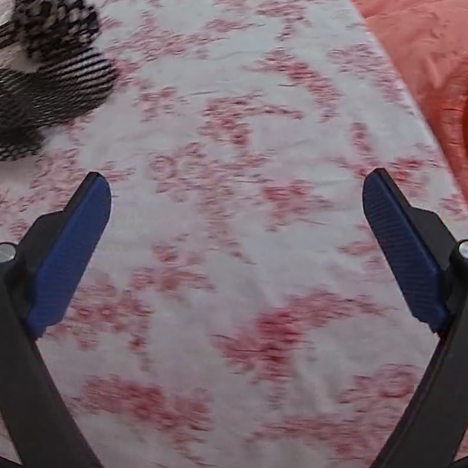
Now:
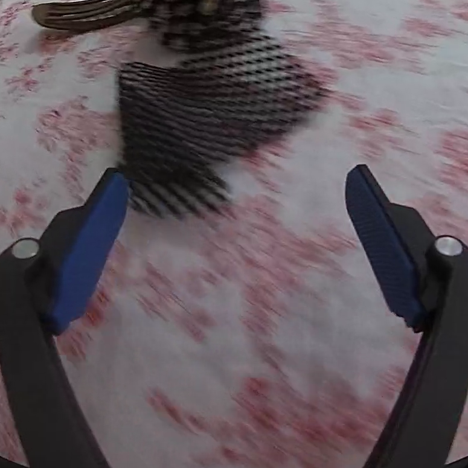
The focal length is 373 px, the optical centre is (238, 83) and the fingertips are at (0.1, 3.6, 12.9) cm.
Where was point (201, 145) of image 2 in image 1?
[39, 118]
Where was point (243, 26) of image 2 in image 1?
[80, 39]
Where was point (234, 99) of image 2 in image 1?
[63, 89]
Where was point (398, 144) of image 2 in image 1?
[171, 110]
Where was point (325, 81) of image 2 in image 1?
[128, 71]
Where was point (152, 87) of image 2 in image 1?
[14, 86]
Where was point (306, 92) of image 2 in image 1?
[111, 80]
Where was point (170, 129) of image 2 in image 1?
[20, 109]
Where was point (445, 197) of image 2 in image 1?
[202, 145]
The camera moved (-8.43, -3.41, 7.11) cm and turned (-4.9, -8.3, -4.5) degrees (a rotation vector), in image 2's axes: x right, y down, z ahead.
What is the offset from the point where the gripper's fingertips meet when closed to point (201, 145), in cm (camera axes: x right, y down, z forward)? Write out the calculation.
In image 1: (39, 118)
Lens distortion: too large to triangulate
Depth ≈ 17.1 cm
Right of the camera = (x − centre x) × depth ÷ focal length = (201 − 238) × 17.1 ÷ 373 = -1.7 cm
Down from the camera = (y − centre y) × depth ÷ focal length = (145 − 83) × 17.1 ÷ 373 = 2.8 cm
From the fingertips = (right, down, depth) − fingertips = (-1.7, 2.8, 17.1) − (0.1, 3.6, 12.9) = (-1.8, -0.8, 4.2) cm
Between the fingers? no
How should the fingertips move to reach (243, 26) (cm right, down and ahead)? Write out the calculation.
In image 1: (80, 39)
Lens distortion: too large to triangulate
Depth ≈ 22.0 cm
Right of the camera = (x − centre x) × depth ÷ focal length = (243 − 238) × 22.0 ÷ 373 = 0.3 cm
Down from the camera = (y − centre y) × depth ÷ focal length = (26 − 83) × 22.0 ÷ 373 = -3.4 cm
From the fingertips = (right, down, depth) − fingertips = (0.3, -3.4, 22.0) − (0.1, 3.6, 12.9) = (0.2, -7.0, 9.1) cm
Between the fingers? no
